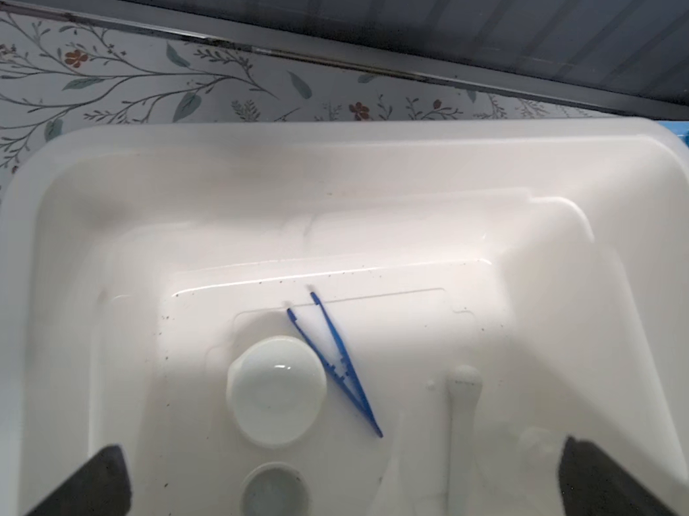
Q: To bring the white pestle to the middle of the view, should the image content be dragged right or left?
A: left
Q: If the camera had to face away from the white pestle, which way would it rotate, right or left?
A: left
